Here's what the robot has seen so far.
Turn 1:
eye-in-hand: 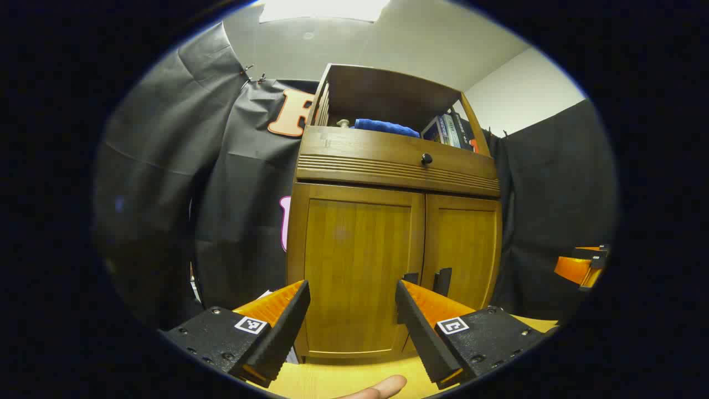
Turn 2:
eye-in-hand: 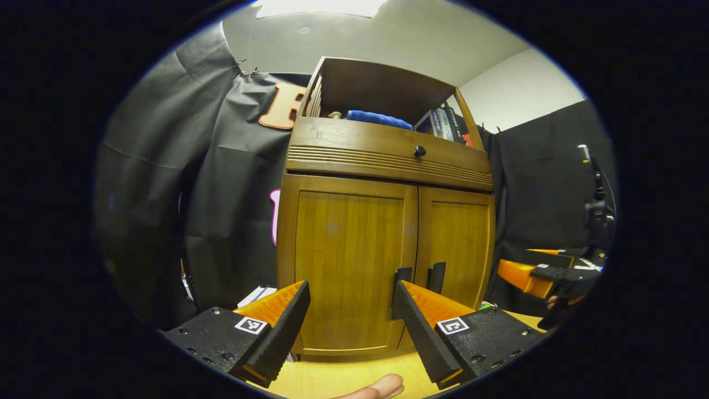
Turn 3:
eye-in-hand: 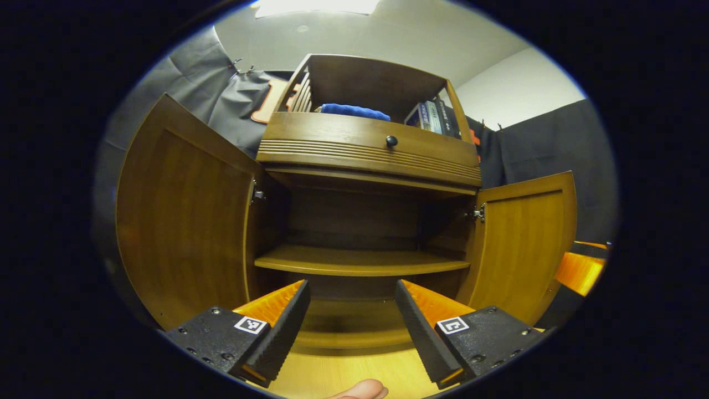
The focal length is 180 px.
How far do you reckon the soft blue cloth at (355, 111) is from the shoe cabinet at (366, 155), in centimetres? 8.0cm.
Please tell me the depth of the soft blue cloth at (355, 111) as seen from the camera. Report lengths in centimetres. 19.4cm.
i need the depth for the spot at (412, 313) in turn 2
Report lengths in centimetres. 9.4cm.
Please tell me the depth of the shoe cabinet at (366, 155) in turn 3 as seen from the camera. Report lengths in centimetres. 16.8cm.
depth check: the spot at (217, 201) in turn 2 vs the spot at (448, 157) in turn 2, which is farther The spot at (217, 201) in turn 2.
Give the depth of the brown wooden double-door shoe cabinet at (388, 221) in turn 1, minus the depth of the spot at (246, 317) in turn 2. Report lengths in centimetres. 27.8cm.
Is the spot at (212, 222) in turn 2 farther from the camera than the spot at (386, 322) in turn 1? Yes.
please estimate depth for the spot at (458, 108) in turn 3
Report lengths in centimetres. 22.2cm.
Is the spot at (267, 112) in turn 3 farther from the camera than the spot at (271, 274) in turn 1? No.
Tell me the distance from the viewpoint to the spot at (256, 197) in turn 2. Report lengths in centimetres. 59.7cm.
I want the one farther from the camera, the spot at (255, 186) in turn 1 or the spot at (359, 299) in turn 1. The spot at (255, 186) in turn 1.
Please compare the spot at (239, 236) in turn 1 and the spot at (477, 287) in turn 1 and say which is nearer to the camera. The spot at (477, 287) in turn 1.
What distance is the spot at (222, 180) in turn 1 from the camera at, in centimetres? 48.8cm.
